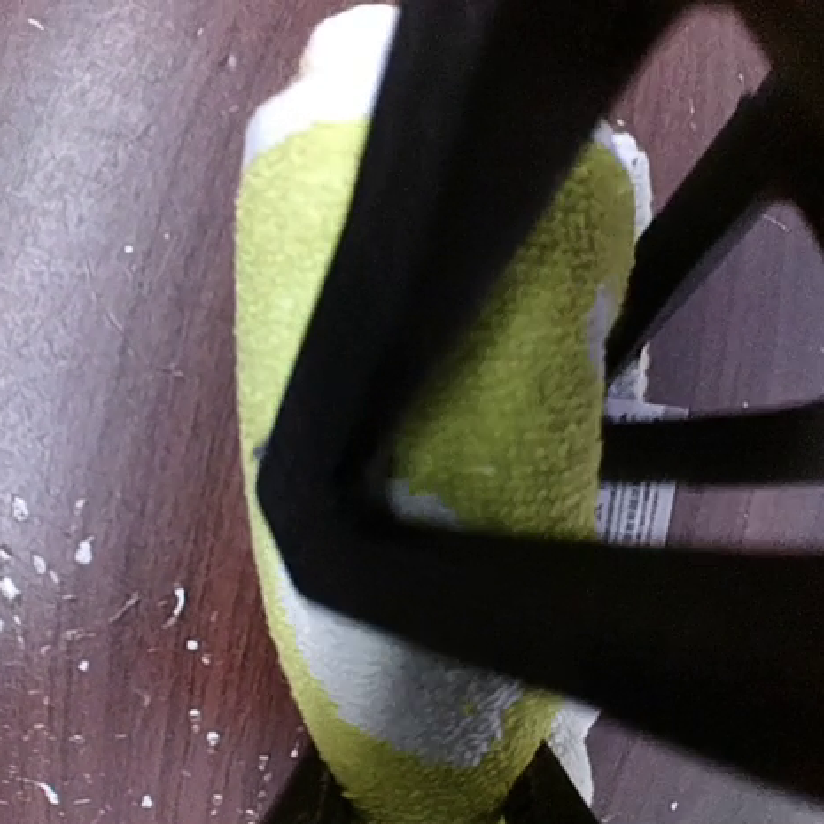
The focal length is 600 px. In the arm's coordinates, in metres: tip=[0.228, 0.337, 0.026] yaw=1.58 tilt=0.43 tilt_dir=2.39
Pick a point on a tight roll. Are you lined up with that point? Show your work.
Tight roll: pixel (427, 442)
Spot straight below the gripper: (428, 743)
Gap right in the picture: about -0.011 m
Gap up in the picture: about 0.057 m
Picture right, in the arm's axes = (cos(yaw), sin(yaw)) = (cos(1.58), sin(1.58)) = (-0.009, 1.000)
Picture up, in the arm's axes = (-sin(yaw), cos(yaw)) = (-1.000, -0.009)
Move = gap right * picture right + gap up * picture up = -0.011 * (-0.009, 1.000) + 0.057 * (-1.000, -0.009) = (-0.057, -0.012) m
Target = tip + move = (0.228, 0.337) + (-0.057, -0.012) = (0.171, 0.325) m
Distance to move = sqrt((-0.057)^2 + (-0.012)^2) = 0.058 m
Lined up (within 0.02 m)? 0.058 >= 0.02, so no
